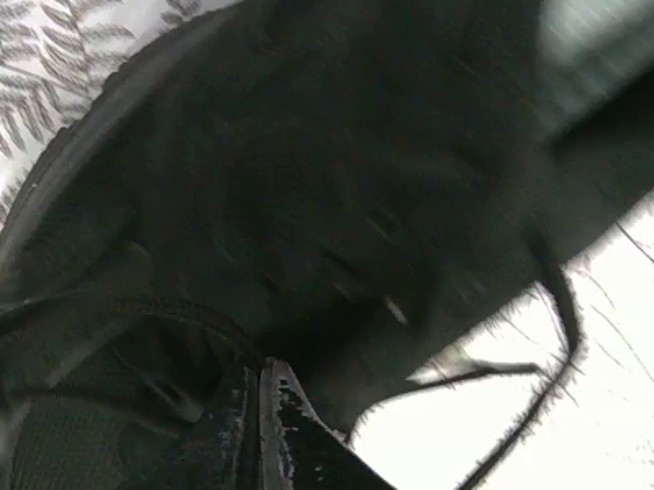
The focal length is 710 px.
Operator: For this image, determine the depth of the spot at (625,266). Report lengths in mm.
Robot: Roughly 243 millimeters.
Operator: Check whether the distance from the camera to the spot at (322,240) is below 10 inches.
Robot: Yes
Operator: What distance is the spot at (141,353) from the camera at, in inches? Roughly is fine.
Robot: Approximately 6 inches.
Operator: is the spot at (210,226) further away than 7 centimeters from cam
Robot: Yes
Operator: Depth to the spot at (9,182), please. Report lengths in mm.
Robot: Maybe 205 millimeters.
